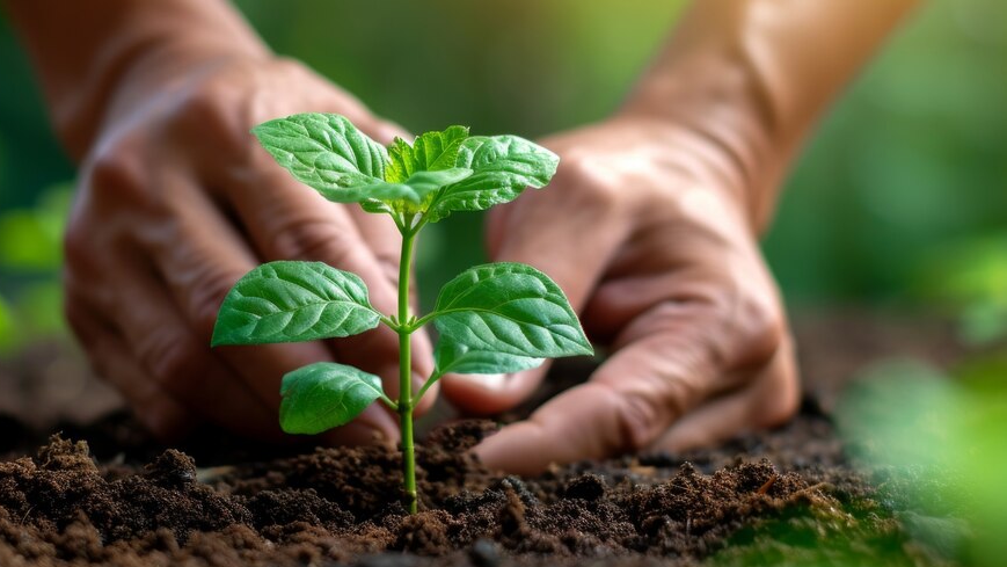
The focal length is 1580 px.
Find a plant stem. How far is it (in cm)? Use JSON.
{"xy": [407, 365], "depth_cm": 43.9}
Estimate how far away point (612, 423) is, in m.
0.533
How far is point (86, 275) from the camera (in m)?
0.588
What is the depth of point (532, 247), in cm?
55.9
